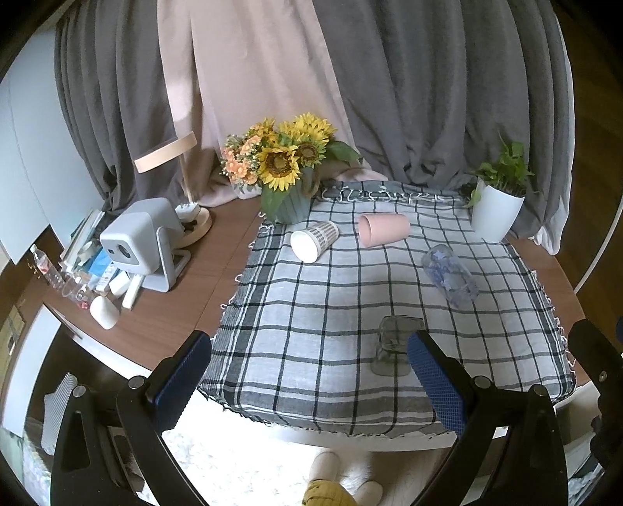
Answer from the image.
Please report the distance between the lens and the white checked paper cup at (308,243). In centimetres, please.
about 48.4 cm
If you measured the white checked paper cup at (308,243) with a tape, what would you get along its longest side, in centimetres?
about 11.0 cm
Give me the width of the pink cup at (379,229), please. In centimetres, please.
about 6.8 cm
